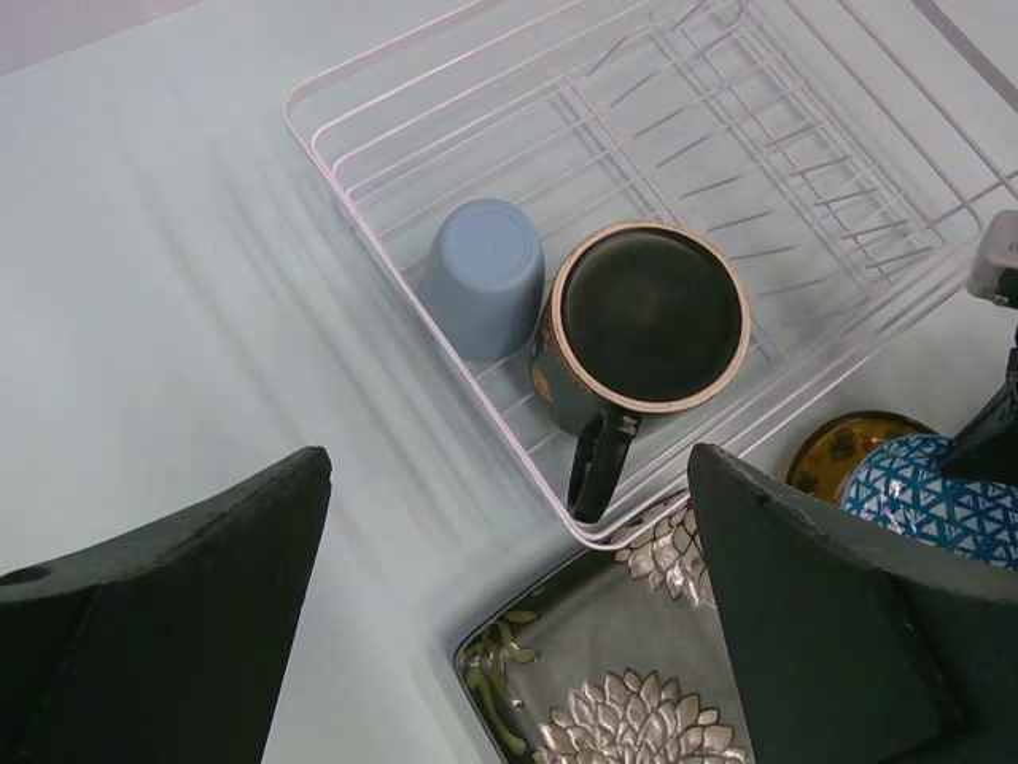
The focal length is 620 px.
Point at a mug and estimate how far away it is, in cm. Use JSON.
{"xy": [641, 341], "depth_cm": 31.1}
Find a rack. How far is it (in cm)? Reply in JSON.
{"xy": [769, 126], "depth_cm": 50.4}
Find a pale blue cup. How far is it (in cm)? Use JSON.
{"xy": [482, 287], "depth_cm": 31.2}
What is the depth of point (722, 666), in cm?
39.0
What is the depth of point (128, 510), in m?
0.382
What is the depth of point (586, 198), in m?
0.469
